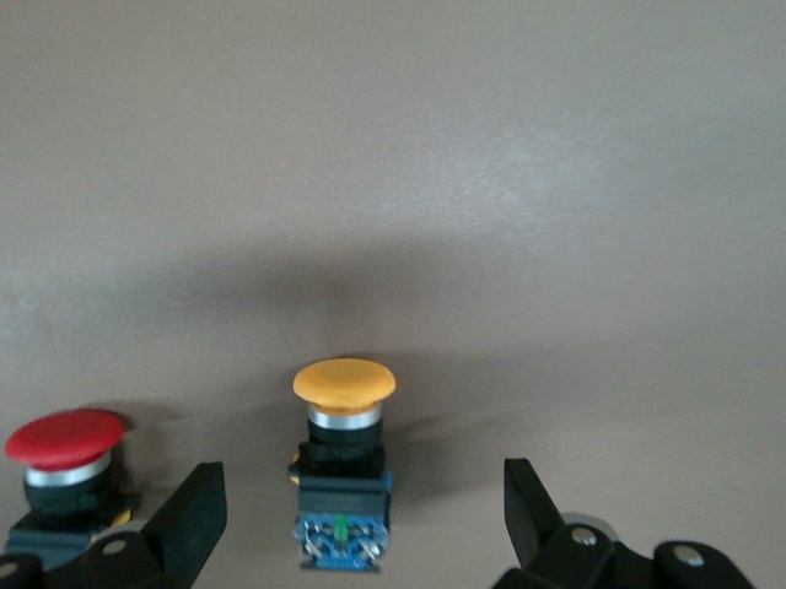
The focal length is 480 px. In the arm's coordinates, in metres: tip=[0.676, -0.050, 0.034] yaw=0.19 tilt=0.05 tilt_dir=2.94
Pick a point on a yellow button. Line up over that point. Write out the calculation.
Yellow button: at (343, 461)
Going straight down, the gripper lands at: (370, 442)
Offset right in the picture ~ -0.011 m
Offset up in the picture ~ -0.007 m
Picture right, in the arm's axes = (cos(yaw), sin(yaw)) = (cos(0.19), sin(0.19)) = (0.982, 0.189)
Picture up, in the arm's axes = (-sin(yaw), cos(yaw)) = (-0.189, 0.982)
Move = offset right * picture right + offset up * picture up = -0.011 * (0.982, 0.189) + (-0.007) * (-0.189, 0.982) = (-0.009, -0.009) m
New position = tip + move = (0.676, -0.050) + (-0.009, -0.009) = (0.667, -0.059) m
Distance to move = sqrt((-0.009)**2 + (-0.009)**2) = 0.013 m
Lined up before the move (within 0.02 m)? 0.013 < 0.02, so yes
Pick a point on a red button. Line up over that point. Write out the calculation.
Red button: at (64, 473)
Going straight down, the gripper lands at: (370, 442)
Offset right in the picture ~ -0.122 m
Offset up in the picture ~ -0.011 m
Picture right, in the arm's axes = (cos(yaw), sin(yaw)) = (cos(0.19), sin(0.19)) = (0.982, 0.189)
Picture up, in the arm's axes = (-sin(yaw), cos(yaw)) = (-0.189, 0.982)
Move = offset right * picture right + offset up * picture up = -0.122 * (0.982, 0.189) + (-0.011) * (-0.189, 0.982) = (-0.118, -0.034) m
New position = tip + move = (0.676, -0.050) + (-0.118, -0.034) = (0.558, -0.084) m
Distance to move = sqrt((-0.118)**2 + (-0.034)**2) = 0.123 m
Lined up before the move (within 0.02 m)? 0.123 >= 0.02, so no
